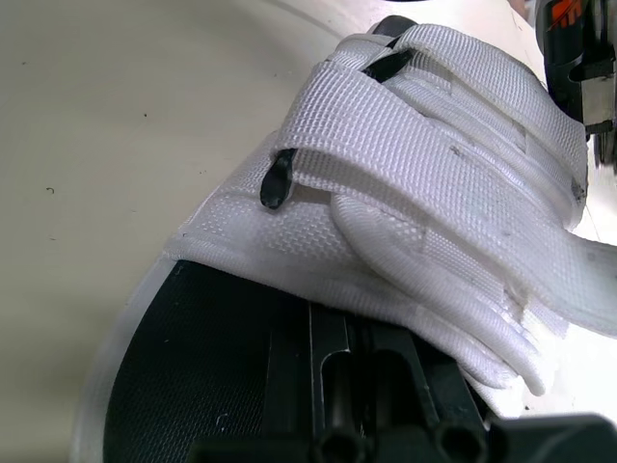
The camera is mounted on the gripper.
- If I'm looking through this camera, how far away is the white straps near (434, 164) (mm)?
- That's 74 millimeters.
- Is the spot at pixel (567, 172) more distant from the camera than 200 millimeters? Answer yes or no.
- no
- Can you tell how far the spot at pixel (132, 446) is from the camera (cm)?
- The spot at pixel (132, 446) sits about 7.2 centimeters away.
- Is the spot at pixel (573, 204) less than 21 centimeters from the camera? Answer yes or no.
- yes
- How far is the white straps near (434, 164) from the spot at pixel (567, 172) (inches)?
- The distance is about 1.8 inches.
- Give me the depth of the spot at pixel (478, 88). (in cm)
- Approximately 8.9 centimeters.
